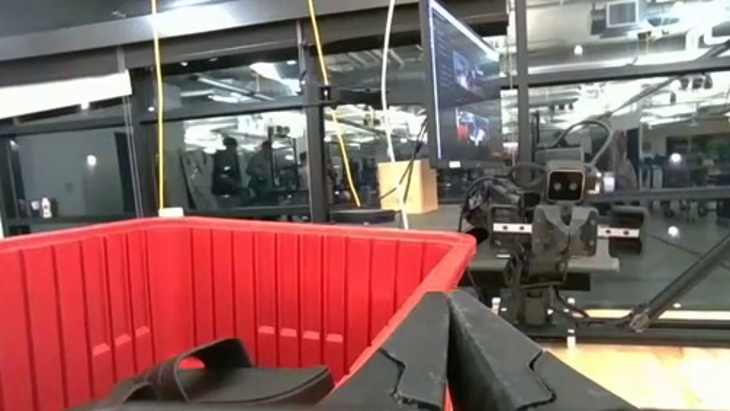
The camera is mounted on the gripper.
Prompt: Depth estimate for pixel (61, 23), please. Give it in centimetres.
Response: 426.9 cm

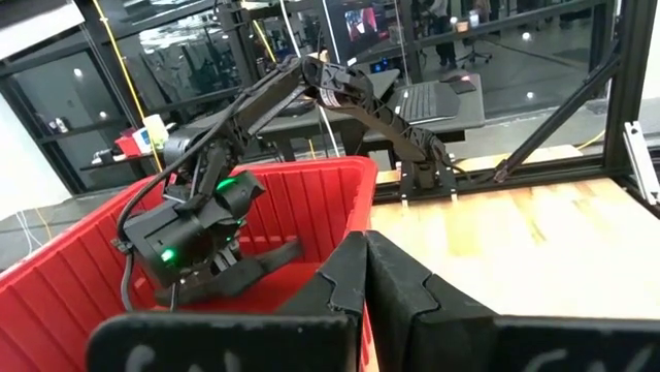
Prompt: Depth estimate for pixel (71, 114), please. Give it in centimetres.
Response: 430.3 cm

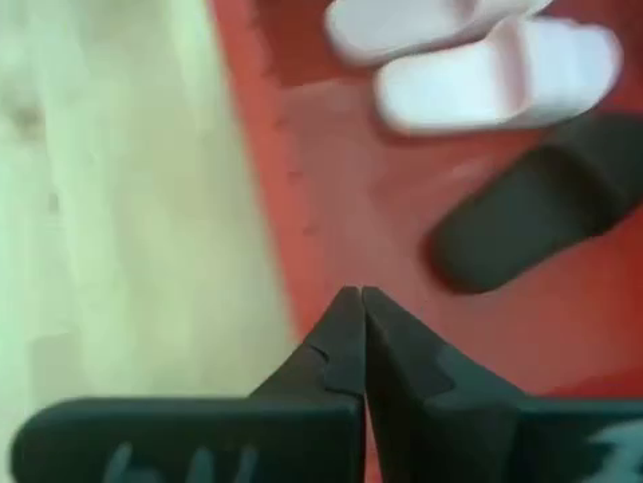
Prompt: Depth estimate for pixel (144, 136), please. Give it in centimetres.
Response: 44.3 cm

